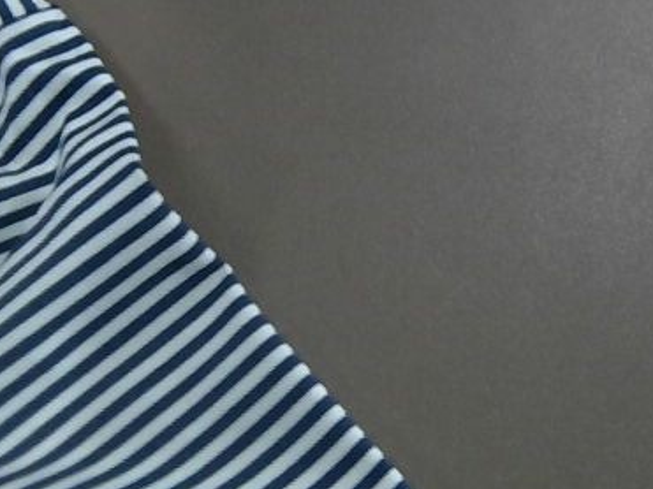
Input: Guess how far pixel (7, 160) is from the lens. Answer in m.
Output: roughly 0.209 m
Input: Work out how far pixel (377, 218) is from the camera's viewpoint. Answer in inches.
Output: roughly 7.9 in
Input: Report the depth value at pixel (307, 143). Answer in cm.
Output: roughly 20.8 cm
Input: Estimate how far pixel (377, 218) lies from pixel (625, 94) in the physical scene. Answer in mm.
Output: roughly 72 mm
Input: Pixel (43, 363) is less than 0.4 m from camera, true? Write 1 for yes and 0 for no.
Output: 1
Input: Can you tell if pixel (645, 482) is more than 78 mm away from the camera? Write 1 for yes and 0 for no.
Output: 1
